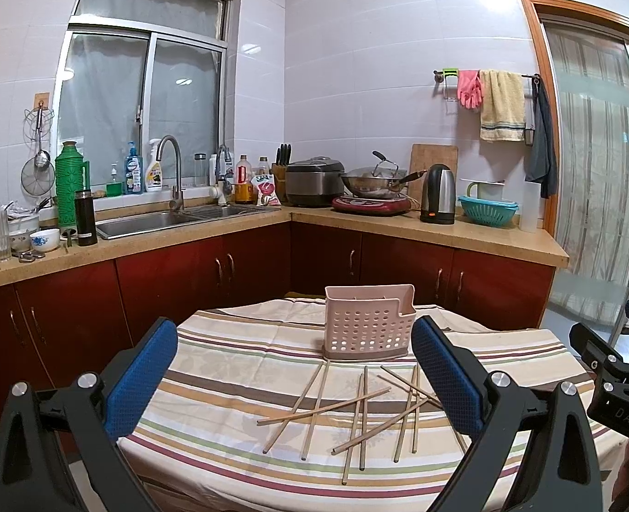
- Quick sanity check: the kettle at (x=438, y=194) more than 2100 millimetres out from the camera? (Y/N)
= N.
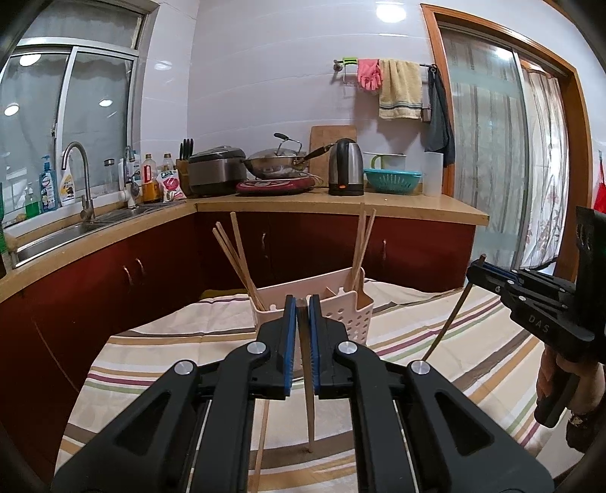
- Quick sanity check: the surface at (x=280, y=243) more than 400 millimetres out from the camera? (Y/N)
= Y.
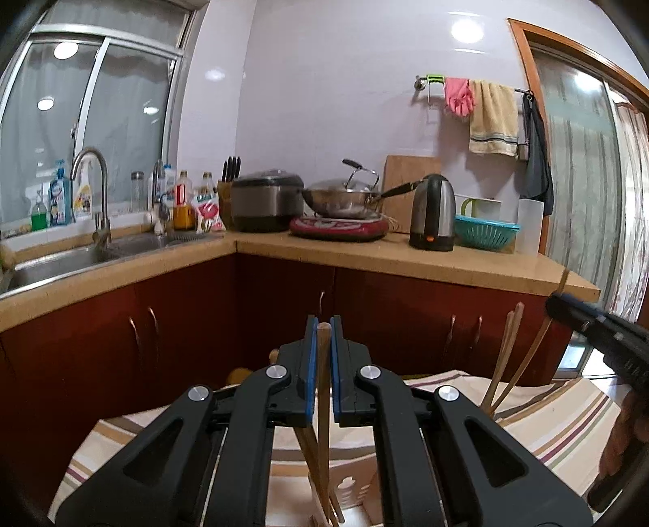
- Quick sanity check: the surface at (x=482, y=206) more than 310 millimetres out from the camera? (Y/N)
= Y.
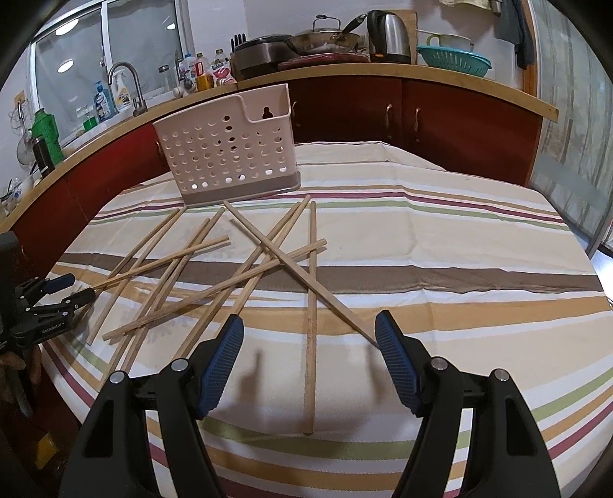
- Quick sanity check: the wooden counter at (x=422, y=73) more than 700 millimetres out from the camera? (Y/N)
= N.
